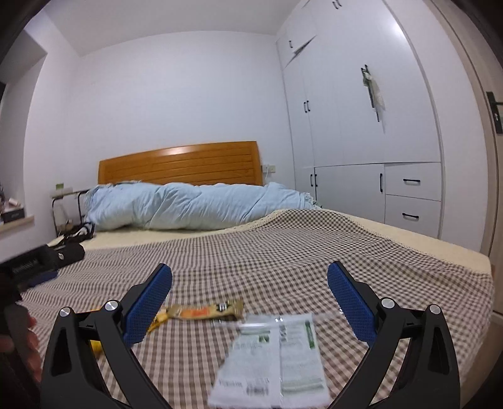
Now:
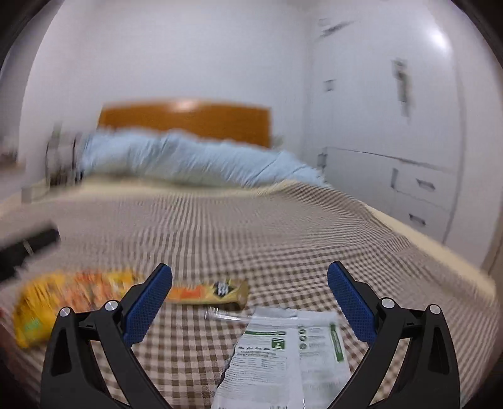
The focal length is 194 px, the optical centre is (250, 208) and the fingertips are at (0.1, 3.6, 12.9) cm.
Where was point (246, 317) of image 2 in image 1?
[241, 324]
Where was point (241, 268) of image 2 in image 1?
[238, 291]
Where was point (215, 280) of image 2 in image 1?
[218, 302]
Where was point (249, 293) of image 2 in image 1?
[243, 307]
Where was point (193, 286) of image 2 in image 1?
[202, 308]
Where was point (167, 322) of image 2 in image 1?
[171, 332]
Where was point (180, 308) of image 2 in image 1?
[186, 322]
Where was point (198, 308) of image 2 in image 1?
[206, 321]
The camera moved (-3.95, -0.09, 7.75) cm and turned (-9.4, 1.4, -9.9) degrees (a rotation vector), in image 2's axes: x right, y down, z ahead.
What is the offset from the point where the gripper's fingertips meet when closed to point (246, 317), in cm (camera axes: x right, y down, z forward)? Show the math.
Match in image 1: (241, 324)
Lens distortion: too large to triangulate
Depth by eye ≈ 19.3 cm
Right of the camera ≈ -0.4 cm
Down from the camera ≈ 12.2 cm
From the fingertips = (right, down, depth) − fingertips = (-0.4, 12.2, 19.3) − (0.1, 3.6, 12.9) = (-0.5, 8.6, 6.4) cm
Is that point where the fingertips would close? no
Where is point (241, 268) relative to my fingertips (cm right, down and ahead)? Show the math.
Match in image 1: (238, 291)
Lens distortion: too large to triangulate
Depth by eye ≈ 28.2 cm
Right of the camera ≈ -1.2 cm
Down from the camera ≈ 9.1 cm
From the fingertips = (right, down, depth) − fingertips = (-1.2, 9.1, 28.2) − (0.1, 3.6, 12.9) = (-1.3, 5.5, 15.3) cm
Is that point where the fingertips would close? no
